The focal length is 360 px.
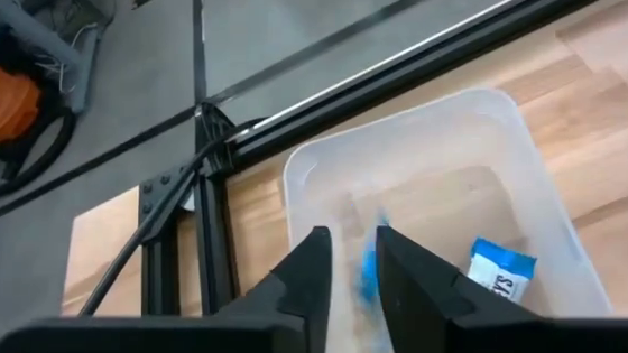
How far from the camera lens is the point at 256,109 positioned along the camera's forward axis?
1607mm

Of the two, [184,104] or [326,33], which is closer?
[326,33]

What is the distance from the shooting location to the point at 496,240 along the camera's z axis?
0.699ft

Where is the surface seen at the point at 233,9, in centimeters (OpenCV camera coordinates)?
(-44.8, -93.4, 203.5)

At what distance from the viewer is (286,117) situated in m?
0.309

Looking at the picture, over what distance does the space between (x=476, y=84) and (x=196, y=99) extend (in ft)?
5.675

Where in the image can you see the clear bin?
(541, 186)

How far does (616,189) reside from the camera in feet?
0.650

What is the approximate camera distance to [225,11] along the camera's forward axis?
6.746 ft

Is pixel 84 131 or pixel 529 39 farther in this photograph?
pixel 84 131

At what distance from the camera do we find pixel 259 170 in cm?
31.1

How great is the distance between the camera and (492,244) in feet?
0.636

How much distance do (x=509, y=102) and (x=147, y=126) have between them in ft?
6.480

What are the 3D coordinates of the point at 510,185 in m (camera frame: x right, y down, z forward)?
(0.122, 0.006, 0.223)

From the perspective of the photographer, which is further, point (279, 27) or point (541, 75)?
point (279, 27)

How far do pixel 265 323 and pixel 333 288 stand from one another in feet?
0.708

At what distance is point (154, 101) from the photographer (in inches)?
77.36

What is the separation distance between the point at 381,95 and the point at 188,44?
2.060 meters
